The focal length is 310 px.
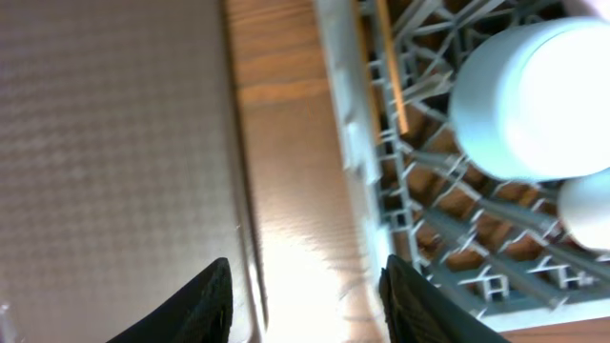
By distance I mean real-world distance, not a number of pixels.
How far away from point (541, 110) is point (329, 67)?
168mm

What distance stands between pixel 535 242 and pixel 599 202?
7.9 cm

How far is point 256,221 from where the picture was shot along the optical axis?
1.001ft

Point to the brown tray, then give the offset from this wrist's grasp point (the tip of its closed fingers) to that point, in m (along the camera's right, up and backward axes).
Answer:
[105, 143], offset (-0.195, 0.061, -0.209)

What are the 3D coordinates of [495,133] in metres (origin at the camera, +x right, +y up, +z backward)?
(0.125, 0.023, -0.198)

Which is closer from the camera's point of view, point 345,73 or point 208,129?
point 345,73

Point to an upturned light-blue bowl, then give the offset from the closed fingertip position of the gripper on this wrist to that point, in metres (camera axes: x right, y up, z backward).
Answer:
(534, 100), offset (0.142, 0.077, -0.092)

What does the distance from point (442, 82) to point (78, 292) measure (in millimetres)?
392

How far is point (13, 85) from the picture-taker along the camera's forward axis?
0.30m

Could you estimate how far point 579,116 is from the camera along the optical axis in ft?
0.61

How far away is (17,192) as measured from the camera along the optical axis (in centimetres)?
31.3

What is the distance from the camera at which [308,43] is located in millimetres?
287

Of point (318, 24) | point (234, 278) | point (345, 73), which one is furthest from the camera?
point (234, 278)

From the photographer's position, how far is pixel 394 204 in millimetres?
283

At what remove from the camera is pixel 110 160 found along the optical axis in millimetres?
305

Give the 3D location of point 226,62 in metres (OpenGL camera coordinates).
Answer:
(-0.071, 0.102, -0.291)

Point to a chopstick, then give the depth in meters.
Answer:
(393, 66), 0.259 meters

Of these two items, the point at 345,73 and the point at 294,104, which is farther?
the point at 294,104

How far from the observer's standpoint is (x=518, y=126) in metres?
0.19

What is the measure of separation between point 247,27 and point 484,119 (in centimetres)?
21.6
